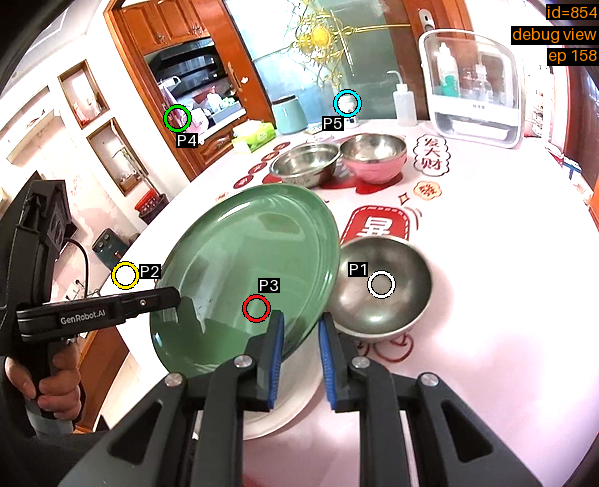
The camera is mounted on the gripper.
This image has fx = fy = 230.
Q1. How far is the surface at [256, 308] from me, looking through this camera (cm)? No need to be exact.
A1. 15

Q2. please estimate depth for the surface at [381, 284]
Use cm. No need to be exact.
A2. 22

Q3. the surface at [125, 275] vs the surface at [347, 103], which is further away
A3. surface at [347, 103]

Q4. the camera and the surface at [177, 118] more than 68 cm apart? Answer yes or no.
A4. Yes

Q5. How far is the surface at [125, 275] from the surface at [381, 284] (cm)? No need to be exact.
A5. 61

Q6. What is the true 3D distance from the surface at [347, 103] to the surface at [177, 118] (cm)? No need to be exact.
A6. 122

